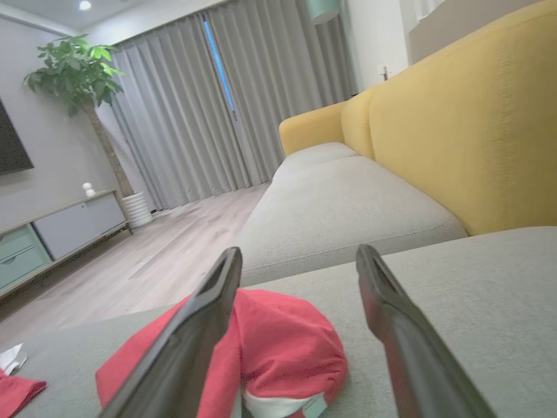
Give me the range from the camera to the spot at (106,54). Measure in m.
3.04

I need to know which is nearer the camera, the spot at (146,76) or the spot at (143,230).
spot at (143,230)

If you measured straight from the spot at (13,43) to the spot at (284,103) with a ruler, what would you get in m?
2.58

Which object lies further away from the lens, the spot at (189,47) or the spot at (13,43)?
spot at (189,47)

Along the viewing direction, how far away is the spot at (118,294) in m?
1.59

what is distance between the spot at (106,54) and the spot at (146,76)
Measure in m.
0.59

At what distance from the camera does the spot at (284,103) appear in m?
3.51

